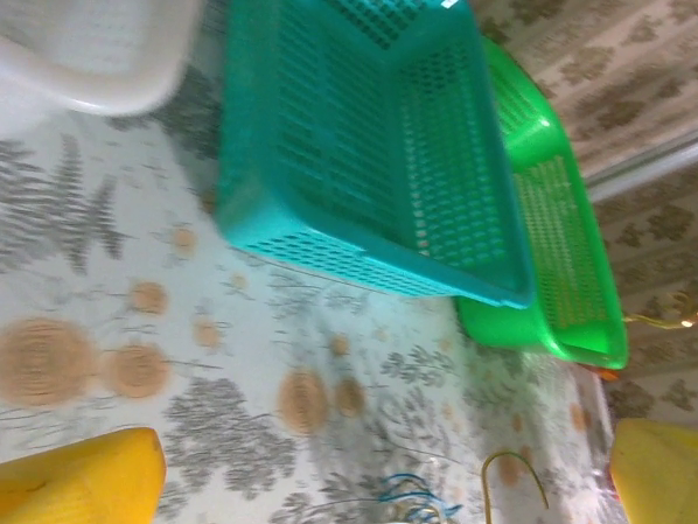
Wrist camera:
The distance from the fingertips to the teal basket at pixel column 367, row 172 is 36 centimeters.
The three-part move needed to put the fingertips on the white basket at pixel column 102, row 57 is 12 centimeters to the left, 7 centimeters up and 14 centimeters forward.
